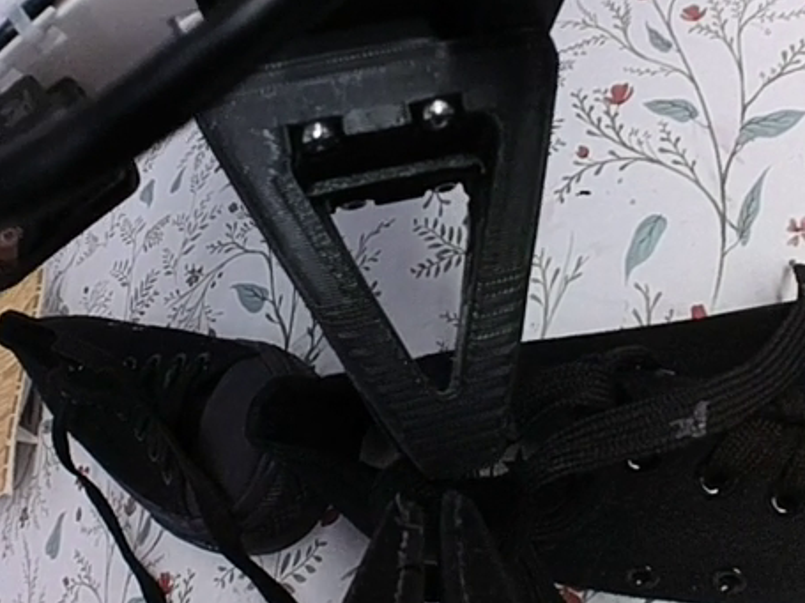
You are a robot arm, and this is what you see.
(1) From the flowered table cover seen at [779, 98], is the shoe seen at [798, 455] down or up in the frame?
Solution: Down.
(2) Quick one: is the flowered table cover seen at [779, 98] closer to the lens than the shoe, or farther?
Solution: Farther.
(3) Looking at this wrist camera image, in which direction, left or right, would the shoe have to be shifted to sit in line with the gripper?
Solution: Left.
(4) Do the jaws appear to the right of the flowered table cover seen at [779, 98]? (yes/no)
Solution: No.
